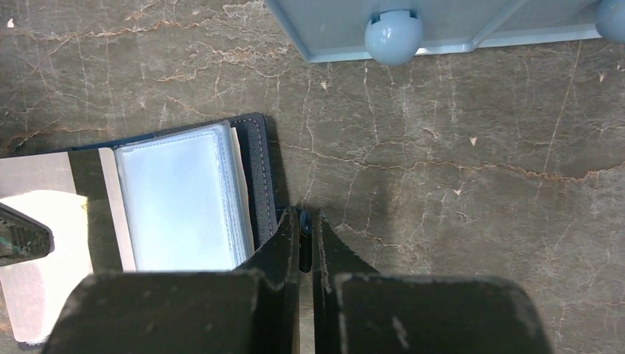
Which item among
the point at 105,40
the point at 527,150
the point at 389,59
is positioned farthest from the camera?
the point at 105,40

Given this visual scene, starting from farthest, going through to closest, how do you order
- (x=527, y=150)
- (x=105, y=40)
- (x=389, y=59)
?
(x=105, y=40), (x=527, y=150), (x=389, y=59)

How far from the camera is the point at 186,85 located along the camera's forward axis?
157 mm

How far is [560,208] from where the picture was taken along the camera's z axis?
0.459 ft

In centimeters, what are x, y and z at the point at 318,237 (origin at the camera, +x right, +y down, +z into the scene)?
(0.2, 2.0, 10.5)

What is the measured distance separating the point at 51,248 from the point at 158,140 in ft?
0.236

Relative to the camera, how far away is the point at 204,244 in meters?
0.150

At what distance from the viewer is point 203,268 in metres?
0.151

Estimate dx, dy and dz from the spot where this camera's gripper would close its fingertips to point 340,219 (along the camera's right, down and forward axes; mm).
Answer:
(16, 3, 3)

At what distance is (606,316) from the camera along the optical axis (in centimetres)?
14.1

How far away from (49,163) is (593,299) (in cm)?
26.3

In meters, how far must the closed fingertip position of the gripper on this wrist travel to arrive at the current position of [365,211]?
0.027

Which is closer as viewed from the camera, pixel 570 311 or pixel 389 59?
pixel 389 59

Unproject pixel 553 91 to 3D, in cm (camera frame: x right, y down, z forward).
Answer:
(10.5, -3.8, 13.7)

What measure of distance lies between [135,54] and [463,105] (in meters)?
0.161

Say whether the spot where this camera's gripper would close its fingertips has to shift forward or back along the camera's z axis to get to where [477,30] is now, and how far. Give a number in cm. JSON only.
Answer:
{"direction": "back", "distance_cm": 2.9}

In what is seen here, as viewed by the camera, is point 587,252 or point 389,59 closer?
point 389,59

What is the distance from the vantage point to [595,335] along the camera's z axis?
142mm

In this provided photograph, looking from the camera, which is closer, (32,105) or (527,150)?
(527,150)

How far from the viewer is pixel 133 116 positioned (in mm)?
162

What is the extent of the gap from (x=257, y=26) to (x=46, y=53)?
4.52 inches

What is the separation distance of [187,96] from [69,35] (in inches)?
2.83

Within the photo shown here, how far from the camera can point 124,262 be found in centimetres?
15.6

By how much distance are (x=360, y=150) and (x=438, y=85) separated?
0.046m

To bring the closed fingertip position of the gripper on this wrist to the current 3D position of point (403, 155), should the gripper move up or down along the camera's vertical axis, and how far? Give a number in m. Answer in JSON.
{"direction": "up", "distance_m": 0.027}

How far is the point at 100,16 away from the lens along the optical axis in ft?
0.526

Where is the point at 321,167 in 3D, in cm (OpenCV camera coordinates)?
(0.5, -0.5, 15.2)
